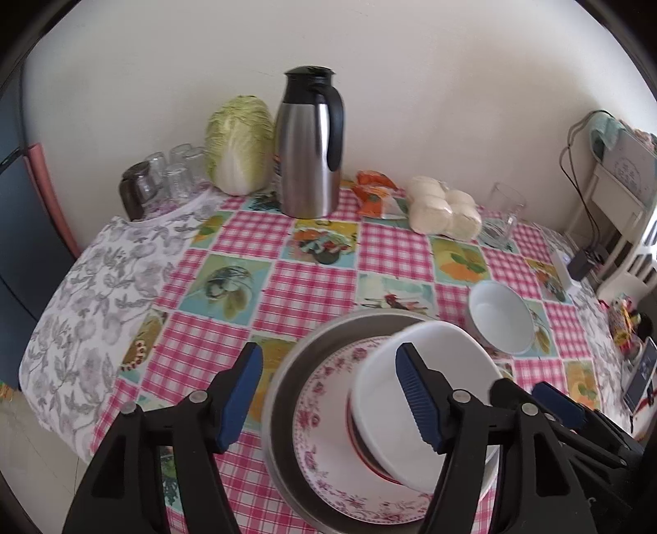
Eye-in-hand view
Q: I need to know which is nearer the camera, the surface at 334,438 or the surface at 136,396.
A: the surface at 334,438
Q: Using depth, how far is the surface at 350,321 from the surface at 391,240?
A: 9.0 inches
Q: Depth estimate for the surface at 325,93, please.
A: 11.0 inches
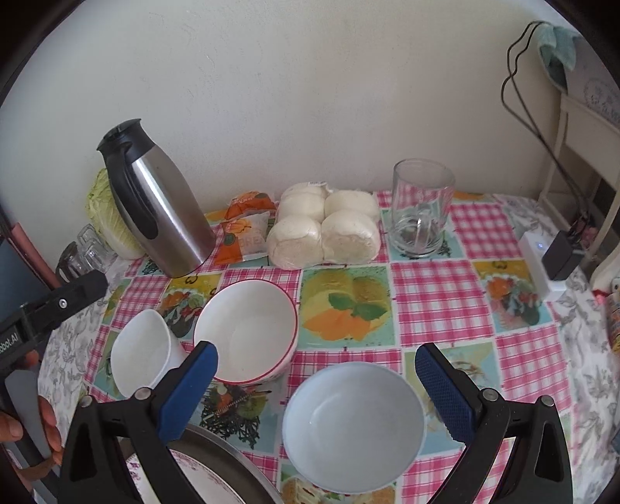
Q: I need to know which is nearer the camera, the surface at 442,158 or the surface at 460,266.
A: the surface at 460,266
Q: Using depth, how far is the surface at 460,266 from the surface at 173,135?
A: 22.7 inches
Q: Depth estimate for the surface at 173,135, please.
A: 14.5 inches
